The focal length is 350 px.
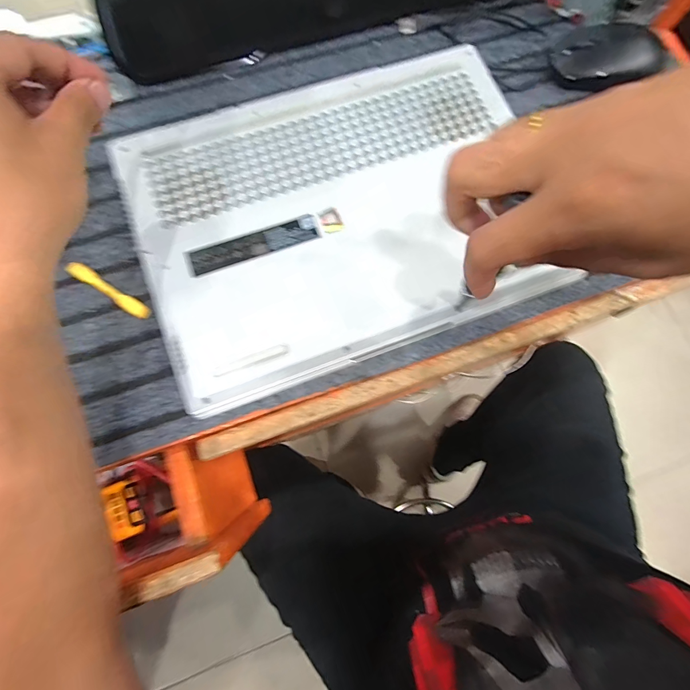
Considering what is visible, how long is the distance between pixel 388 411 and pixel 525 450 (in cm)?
52.8

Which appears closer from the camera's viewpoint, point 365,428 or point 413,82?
point 413,82

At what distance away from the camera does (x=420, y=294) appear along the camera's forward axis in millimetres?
283

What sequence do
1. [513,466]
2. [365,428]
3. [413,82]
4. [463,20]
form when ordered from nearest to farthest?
[413,82] → [463,20] → [513,466] → [365,428]

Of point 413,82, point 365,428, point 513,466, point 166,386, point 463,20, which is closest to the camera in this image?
point 166,386

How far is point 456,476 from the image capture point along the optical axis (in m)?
0.891

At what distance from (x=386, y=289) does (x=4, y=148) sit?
0.234 m

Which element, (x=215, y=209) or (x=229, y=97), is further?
(x=229, y=97)

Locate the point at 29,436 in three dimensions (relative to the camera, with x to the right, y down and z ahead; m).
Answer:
(-0.158, 0.046, 0.174)

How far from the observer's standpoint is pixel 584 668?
0.716ft

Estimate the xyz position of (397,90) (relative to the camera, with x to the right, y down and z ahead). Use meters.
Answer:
(0.049, -0.238, 0.325)

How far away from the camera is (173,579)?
251 millimetres

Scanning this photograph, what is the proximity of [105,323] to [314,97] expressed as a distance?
0.904 feet

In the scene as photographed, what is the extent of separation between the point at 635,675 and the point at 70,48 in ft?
2.240

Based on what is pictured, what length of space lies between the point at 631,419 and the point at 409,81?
122.4cm

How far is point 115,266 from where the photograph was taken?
30.8 cm

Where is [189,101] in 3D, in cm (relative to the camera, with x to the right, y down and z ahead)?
(-15.9, -24.8, 35.4)

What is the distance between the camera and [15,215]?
168 millimetres

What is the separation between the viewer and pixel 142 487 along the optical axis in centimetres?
36.0

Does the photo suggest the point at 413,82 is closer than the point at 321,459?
Yes

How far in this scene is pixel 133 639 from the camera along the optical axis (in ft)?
2.769

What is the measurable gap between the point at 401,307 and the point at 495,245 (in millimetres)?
134

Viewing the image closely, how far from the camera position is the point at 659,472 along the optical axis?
3.468 ft
